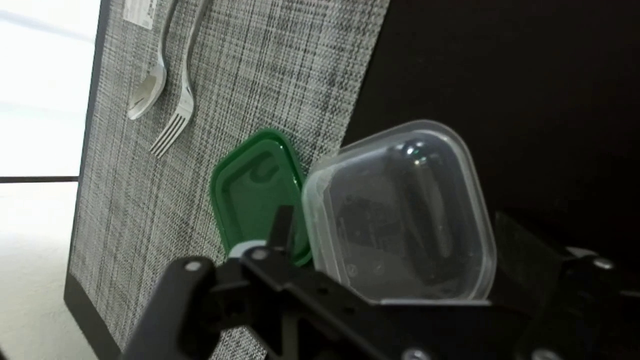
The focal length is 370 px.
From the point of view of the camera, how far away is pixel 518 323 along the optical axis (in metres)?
0.087

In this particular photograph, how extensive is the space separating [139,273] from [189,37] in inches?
9.08

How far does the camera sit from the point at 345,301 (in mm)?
88

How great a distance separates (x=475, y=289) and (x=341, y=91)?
122 millimetres

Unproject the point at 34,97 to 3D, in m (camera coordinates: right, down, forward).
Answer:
(-0.641, -0.188, 0.813)

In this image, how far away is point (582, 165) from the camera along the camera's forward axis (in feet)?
0.457

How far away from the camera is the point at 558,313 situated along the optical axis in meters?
0.085

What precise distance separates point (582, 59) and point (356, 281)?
0.466ft

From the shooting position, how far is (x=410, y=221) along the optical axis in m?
0.182

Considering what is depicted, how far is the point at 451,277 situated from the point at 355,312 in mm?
103

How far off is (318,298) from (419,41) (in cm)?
13.9

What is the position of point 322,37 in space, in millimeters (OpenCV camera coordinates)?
(-1, -85, 214)

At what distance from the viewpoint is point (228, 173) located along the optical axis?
0.860ft

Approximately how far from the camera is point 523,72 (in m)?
0.150

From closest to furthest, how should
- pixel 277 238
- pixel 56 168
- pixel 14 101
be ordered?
1. pixel 277 238
2. pixel 14 101
3. pixel 56 168

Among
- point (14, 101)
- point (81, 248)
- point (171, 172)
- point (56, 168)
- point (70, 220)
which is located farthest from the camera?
point (56, 168)

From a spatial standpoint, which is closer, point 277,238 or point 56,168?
point 277,238

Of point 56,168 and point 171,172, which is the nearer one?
point 171,172

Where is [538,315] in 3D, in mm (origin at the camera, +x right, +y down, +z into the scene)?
(48, 30, 83)

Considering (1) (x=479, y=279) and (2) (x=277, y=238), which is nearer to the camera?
(2) (x=277, y=238)

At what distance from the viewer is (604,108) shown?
5.30 inches

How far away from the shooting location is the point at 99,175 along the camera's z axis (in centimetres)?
41.6
